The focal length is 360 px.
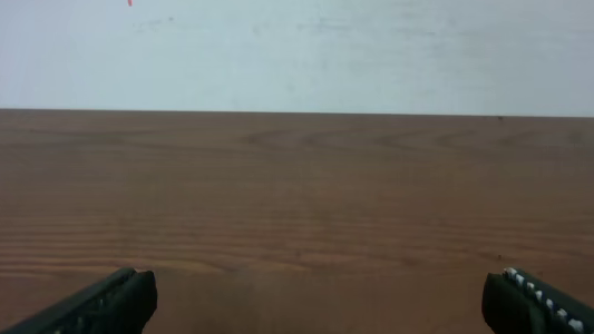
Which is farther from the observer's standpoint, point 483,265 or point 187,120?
point 187,120

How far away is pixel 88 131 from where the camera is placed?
53.0 centimetres

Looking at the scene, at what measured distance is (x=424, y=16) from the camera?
0.548 metres

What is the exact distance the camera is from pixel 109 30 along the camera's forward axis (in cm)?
53.6

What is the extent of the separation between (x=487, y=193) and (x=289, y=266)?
0.872ft

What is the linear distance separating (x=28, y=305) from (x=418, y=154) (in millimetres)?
451

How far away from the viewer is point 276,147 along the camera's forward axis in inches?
20.00

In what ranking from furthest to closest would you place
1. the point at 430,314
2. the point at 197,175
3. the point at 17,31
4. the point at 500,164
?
the point at 17,31 > the point at 500,164 > the point at 197,175 > the point at 430,314

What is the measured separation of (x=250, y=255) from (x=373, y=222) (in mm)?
132

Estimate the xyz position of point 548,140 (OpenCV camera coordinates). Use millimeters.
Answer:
(408, -42, 555)

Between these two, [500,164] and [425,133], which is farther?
[425,133]

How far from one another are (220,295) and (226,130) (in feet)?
0.982

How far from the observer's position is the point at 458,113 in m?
0.630

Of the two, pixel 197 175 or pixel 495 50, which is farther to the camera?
pixel 495 50

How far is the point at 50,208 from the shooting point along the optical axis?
383 millimetres

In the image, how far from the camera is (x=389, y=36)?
0.560 m

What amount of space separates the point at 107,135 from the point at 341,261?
386mm

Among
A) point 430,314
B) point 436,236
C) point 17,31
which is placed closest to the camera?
point 430,314

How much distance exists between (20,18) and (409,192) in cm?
57.7

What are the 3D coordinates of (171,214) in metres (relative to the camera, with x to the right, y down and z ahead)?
(-0.128, 0.048, 0.380)

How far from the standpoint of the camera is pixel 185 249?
1.107ft

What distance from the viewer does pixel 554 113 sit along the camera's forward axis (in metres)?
0.642

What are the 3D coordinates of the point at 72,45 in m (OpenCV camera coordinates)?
(-0.324, -0.177, 0.543)
